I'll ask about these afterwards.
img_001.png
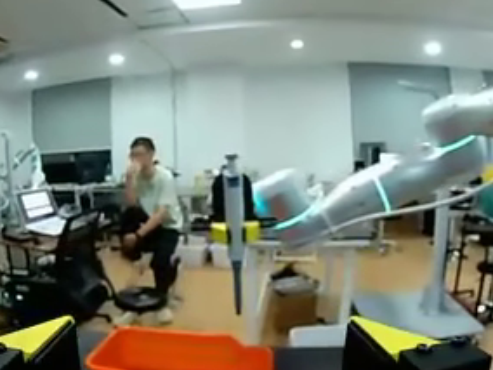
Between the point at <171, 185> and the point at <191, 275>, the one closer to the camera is the point at <171, 185>.
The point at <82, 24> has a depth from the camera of 335 cm.
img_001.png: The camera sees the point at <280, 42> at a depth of 434 cm.
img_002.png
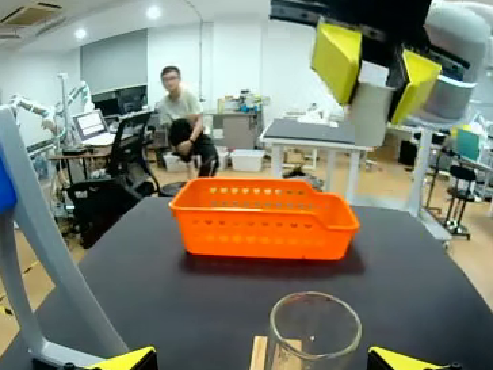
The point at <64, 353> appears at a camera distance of 23 cm.
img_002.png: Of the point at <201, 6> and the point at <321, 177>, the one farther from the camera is the point at <201, 6>.
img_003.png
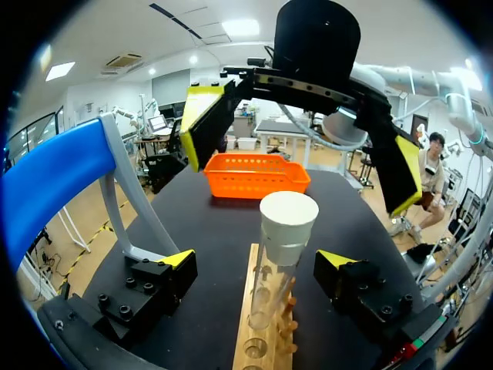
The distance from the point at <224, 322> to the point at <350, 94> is 31 cm.
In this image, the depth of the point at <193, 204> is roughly 43 cm.
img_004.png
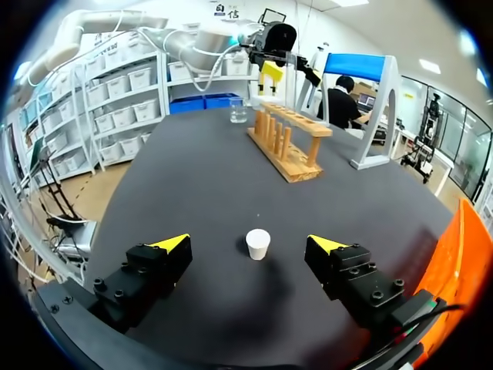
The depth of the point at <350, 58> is 27 cm.
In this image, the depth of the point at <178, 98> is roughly 202 cm.
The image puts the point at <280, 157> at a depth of 29 cm.
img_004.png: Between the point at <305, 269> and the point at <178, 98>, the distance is 254 cm.
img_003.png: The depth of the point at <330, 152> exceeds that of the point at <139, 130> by 177 cm.
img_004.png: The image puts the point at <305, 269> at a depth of 13 cm.
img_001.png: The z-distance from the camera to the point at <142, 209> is 266 cm.
